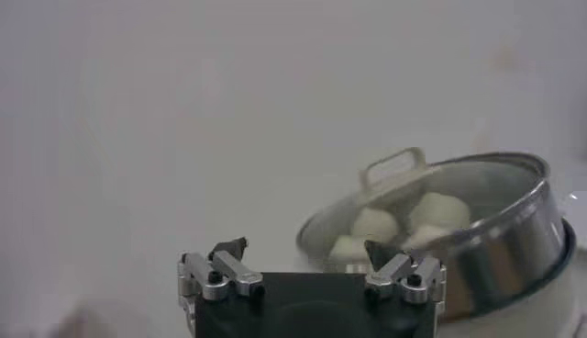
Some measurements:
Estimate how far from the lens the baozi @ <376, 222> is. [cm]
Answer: approximately 45.5 cm
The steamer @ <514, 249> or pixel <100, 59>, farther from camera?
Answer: pixel <100, 59>
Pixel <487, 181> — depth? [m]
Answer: approximately 0.412 m
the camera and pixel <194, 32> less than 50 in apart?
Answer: yes
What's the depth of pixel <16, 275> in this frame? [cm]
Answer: approximately 60.8 cm
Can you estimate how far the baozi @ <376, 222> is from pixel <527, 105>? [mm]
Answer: approximately 584 mm
